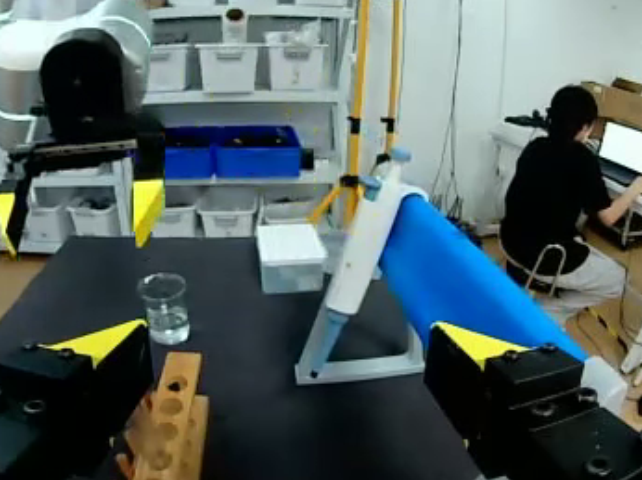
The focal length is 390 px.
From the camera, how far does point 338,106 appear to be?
2.278 m

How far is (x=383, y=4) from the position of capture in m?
2.045

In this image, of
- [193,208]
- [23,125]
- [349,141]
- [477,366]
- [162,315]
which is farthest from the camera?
[193,208]

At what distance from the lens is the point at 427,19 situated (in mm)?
2162

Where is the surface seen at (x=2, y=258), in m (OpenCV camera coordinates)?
(-2.003, 0.194, 1.888)

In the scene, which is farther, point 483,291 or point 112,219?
point 112,219

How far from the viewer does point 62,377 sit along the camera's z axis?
6.1 cm

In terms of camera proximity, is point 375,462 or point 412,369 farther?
point 412,369

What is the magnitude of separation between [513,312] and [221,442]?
0.335 metres

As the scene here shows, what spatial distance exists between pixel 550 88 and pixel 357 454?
3.119 metres

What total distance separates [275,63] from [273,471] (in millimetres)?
1704

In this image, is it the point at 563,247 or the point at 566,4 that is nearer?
the point at 563,247

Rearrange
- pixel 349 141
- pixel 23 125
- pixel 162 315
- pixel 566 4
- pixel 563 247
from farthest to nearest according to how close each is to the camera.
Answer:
1. pixel 566 4
2. pixel 349 141
3. pixel 563 247
4. pixel 162 315
5. pixel 23 125

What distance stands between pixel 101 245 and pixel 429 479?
2.398 feet

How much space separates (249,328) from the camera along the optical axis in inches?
21.79

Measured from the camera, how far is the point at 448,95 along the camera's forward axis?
2.406 meters

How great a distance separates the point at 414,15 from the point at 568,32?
56.91 inches

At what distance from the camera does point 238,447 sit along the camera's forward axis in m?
0.369

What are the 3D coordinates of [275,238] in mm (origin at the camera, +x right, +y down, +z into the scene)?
(-78, -3, 672)

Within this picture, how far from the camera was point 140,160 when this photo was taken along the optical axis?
10.28 inches

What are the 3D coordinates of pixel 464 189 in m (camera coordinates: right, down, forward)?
(1.073, -0.349, 2.761)

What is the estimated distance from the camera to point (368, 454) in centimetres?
37.0

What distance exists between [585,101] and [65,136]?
5.379 feet
